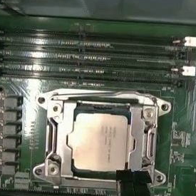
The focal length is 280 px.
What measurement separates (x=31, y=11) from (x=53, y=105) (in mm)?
71

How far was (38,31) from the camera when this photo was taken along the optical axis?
21.6 centimetres

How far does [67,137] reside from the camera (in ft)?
0.719

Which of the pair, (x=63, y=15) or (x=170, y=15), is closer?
(x=170, y=15)

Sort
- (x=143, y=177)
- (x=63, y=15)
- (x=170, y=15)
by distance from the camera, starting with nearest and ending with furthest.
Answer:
(x=143, y=177) < (x=170, y=15) < (x=63, y=15)

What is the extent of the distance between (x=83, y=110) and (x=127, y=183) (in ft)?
0.269

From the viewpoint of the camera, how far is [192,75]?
0.203 meters

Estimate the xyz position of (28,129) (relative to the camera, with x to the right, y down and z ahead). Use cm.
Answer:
(-5.4, 2.4, 22.7)

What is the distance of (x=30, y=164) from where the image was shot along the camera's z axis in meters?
0.231

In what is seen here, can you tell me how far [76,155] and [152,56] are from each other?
95mm

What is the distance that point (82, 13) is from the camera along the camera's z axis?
0.198 m

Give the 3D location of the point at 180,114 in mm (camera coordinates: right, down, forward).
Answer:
(65, 13, 218)

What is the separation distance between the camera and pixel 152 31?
209 mm

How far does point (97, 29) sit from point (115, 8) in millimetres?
44

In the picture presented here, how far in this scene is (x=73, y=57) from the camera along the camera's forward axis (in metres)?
0.216

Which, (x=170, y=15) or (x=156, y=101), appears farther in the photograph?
(x=156, y=101)

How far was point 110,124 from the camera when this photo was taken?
214 mm

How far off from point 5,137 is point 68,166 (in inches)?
2.09

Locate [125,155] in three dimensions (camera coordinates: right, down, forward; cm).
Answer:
(2.1, 4.3, 21.7)

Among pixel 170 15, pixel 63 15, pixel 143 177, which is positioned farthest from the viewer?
pixel 63 15

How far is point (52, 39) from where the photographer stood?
8.48 inches

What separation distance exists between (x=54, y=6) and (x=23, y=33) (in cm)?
4.4
